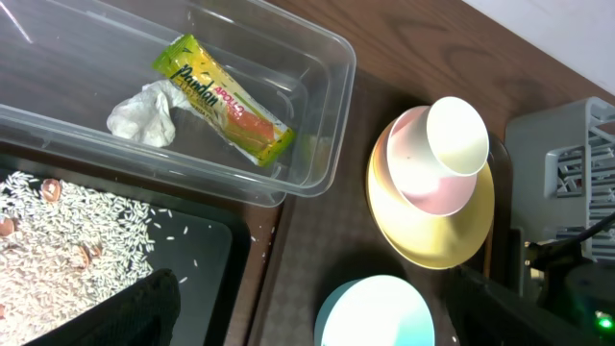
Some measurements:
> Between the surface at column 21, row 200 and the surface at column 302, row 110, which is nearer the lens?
The surface at column 21, row 200
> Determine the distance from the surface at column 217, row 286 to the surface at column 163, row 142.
13.7 cm
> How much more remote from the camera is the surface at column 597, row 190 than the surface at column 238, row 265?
5.7 cm
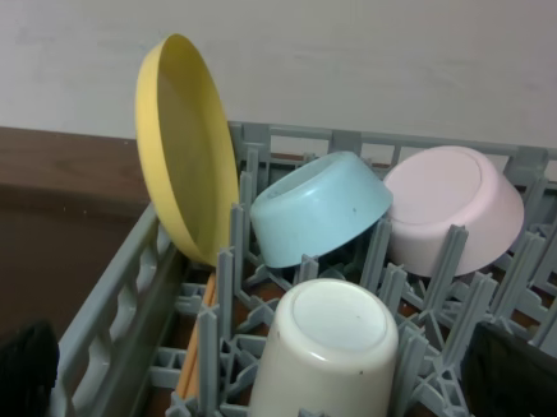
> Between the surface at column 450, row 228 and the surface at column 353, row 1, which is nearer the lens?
The surface at column 450, row 228
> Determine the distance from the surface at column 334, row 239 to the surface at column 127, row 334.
15.1 cm
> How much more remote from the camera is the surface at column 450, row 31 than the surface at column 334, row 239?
22.3 cm
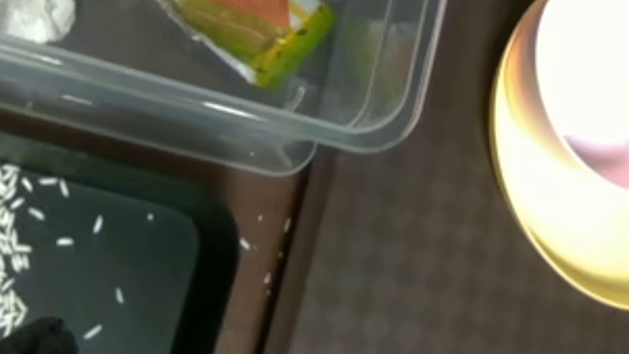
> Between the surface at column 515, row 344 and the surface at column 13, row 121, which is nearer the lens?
The surface at column 13, row 121
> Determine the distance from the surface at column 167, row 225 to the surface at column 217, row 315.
4.4 cm
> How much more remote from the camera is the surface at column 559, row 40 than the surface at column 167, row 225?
6.3 cm
